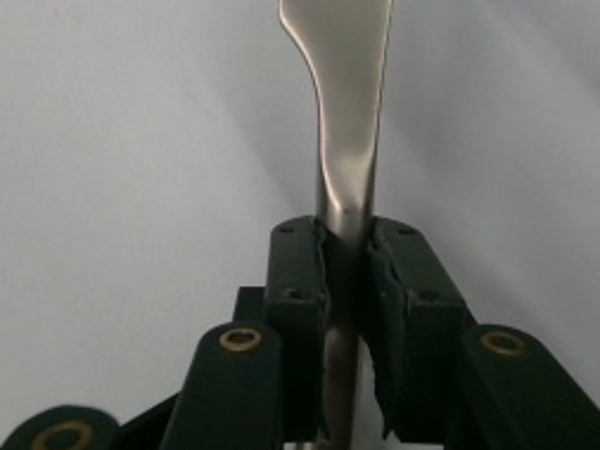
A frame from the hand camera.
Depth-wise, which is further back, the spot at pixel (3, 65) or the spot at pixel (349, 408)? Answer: spot at pixel (3, 65)
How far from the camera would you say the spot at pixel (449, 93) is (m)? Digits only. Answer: 0.132
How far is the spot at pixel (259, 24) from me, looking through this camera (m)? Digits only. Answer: 0.138
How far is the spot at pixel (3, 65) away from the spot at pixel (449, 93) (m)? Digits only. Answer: 0.124
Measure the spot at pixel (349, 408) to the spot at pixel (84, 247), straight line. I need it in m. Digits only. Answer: 0.083
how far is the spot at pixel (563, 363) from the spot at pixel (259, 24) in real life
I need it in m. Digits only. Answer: 0.115
